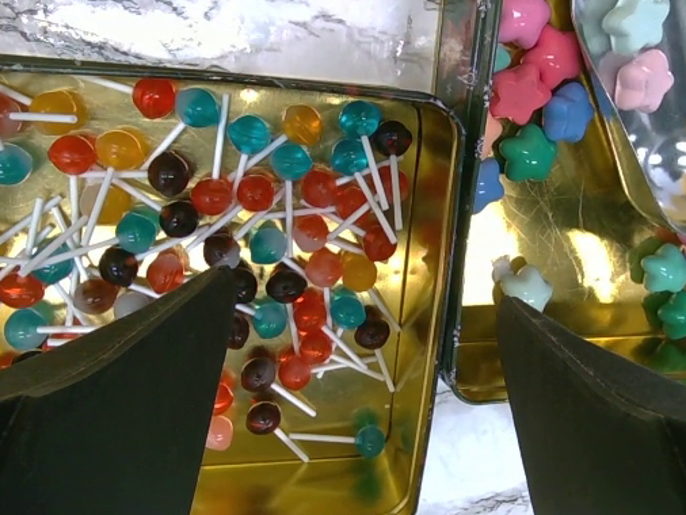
How far is the lollipop tin at <338, 508> from where the picture was taken? Use inches.

8.9 inches.

Depth reading at point <313, 344>? Use inches.

8.8 inches.

Farther one, point <14, 435> or point <157, 56>?

Point <157, 56>.

